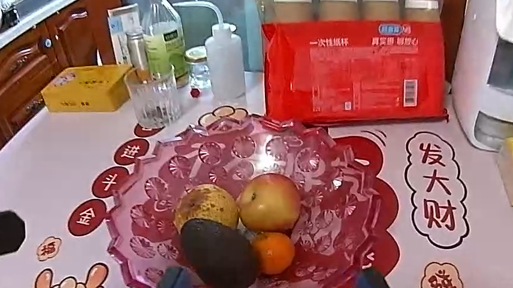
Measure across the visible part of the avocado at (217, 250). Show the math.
Physical span ≈ 8.1 cm
Endpoints: (192, 218), (247, 287)
Span in pixels = √((247 - 192)² + (287 - 218)²) = 88 px
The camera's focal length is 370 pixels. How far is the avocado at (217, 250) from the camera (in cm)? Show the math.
Distance from the camera = focal length · physical span / span in pixels = 370 · 8.1 / 88 = 34.1 cm
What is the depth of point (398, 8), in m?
0.476
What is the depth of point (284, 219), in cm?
36.9
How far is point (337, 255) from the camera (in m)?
0.334
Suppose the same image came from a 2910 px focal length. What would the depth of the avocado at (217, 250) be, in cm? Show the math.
Distance from the camera = focal length · physical span / span in pixels = 2910 · 8.1 / 88 = 267.9 cm
